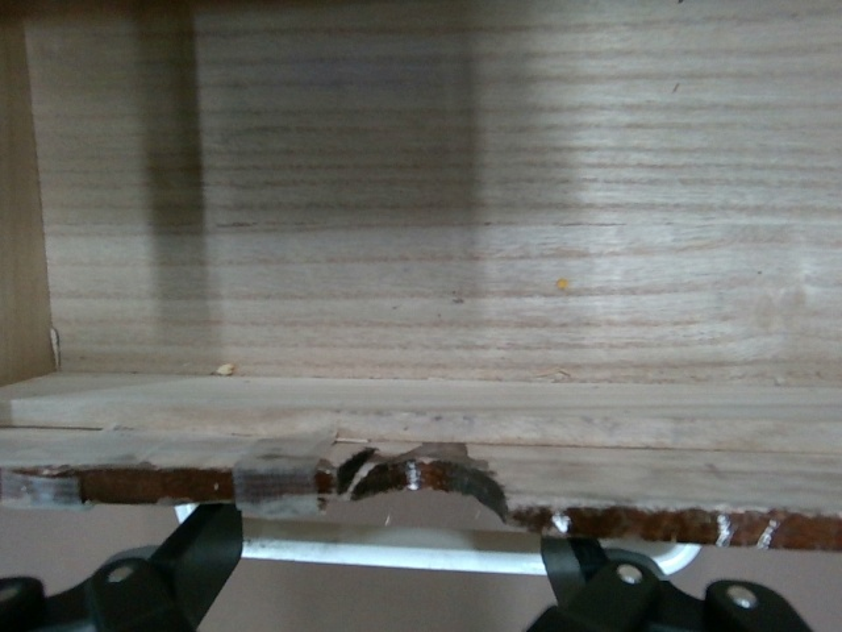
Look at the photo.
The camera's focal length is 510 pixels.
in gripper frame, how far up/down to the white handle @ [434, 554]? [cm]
3.8 centimeters down
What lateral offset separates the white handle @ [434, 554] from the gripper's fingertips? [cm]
1.4 centimeters to the right
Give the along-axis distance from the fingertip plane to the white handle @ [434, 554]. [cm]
about 4.3 centimeters
